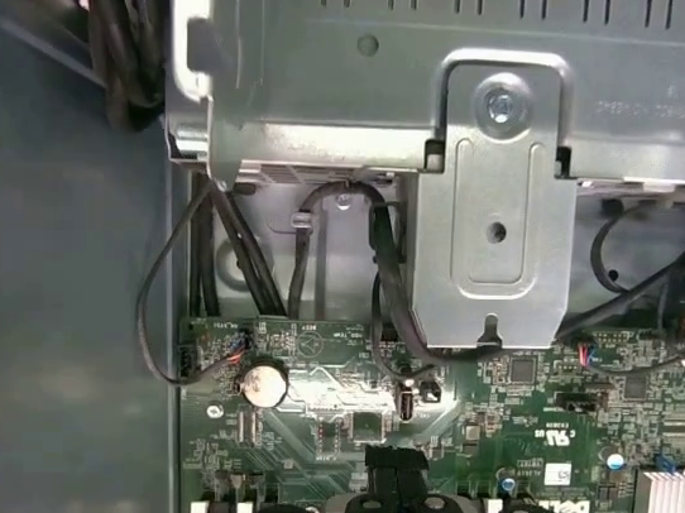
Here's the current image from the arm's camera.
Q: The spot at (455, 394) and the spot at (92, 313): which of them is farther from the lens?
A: The spot at (455, 394), by depth.
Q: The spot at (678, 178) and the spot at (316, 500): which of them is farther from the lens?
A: The spot at (316, 500), by depth.
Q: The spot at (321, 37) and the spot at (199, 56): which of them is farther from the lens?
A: The spot at (321, 37), by depth.
